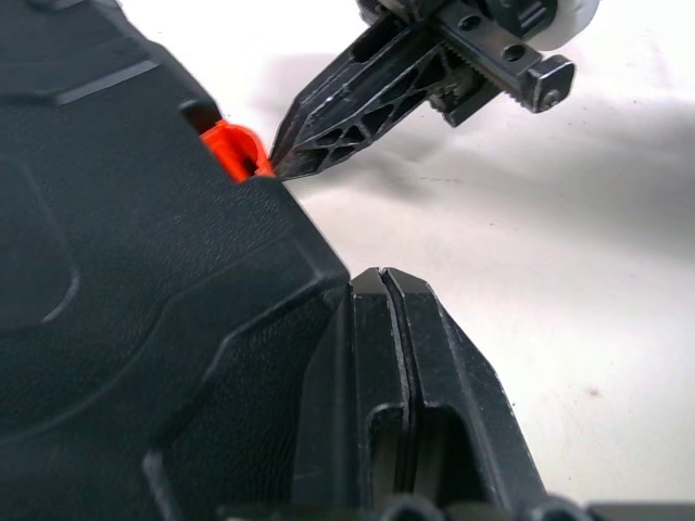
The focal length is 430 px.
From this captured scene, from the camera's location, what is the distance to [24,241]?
3.96 inches

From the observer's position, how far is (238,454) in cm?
7.8

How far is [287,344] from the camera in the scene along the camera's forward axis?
0.089 m

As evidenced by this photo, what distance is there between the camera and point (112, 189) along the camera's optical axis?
10.9cm

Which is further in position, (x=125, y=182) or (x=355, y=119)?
(x=355, y=119)

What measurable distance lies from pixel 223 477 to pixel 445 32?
5.44 inches

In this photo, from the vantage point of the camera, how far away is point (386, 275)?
8.9 centimetres

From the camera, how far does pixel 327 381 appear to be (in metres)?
0.063

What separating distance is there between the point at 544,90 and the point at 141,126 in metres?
0.115

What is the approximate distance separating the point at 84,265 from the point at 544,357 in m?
0.138

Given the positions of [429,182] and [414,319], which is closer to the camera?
[414,319]

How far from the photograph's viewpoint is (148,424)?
79 mm

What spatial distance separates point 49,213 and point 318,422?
0.294 feet

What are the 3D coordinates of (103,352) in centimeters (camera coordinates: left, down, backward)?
(4.9, 1.8, -8.6)

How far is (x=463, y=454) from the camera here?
2.21 inches

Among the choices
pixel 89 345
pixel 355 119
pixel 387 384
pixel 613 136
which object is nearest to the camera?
pixel 387 384

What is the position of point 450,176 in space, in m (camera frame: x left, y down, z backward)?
(-0.045, -0.037, -0.187)

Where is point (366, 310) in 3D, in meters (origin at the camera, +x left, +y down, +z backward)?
(-0.003, 0.008, -0.073)

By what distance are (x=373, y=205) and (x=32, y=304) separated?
0.121 meters

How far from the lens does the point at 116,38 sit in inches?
5.51

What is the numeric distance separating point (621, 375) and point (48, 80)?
8.11 inches

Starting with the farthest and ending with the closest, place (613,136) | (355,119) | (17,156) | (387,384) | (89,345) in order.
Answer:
(613,136)
(355,119)
(17,156)
(89,345)
(387,384)

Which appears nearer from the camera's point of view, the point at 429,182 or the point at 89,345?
the point at 89,345
